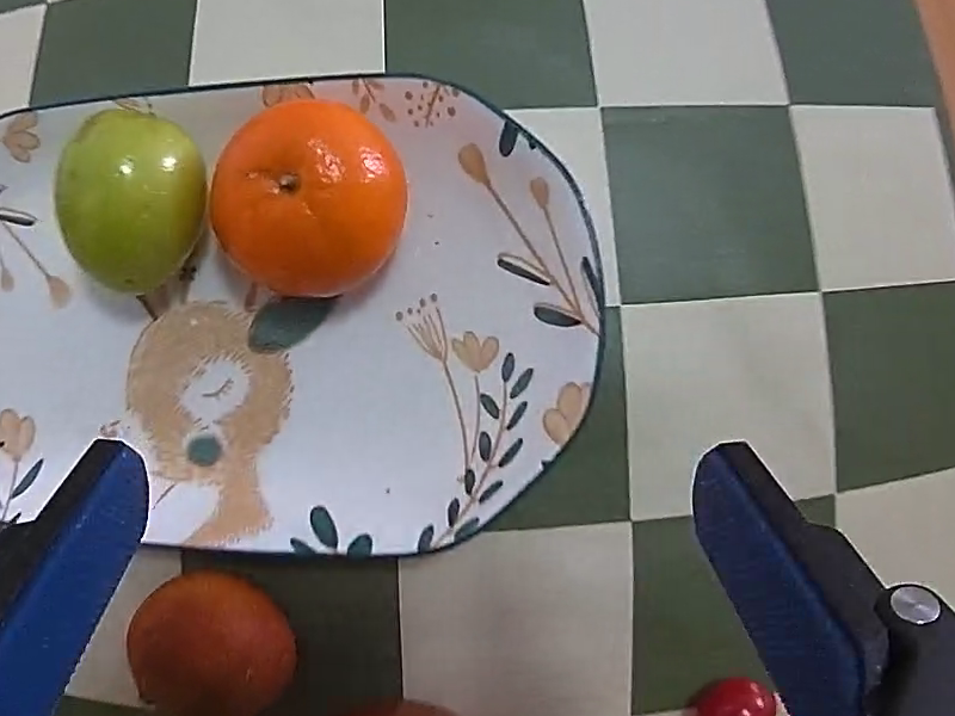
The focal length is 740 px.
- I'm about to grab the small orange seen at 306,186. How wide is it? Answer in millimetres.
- 60 mm
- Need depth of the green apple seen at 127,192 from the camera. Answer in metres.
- 0.218 m
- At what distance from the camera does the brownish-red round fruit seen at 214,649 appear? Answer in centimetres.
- 19.1 cm
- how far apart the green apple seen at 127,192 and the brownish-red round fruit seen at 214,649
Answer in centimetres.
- 14.3 cm
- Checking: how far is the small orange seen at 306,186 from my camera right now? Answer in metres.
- 0.212 m
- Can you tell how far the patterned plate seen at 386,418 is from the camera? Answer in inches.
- 9.5 in
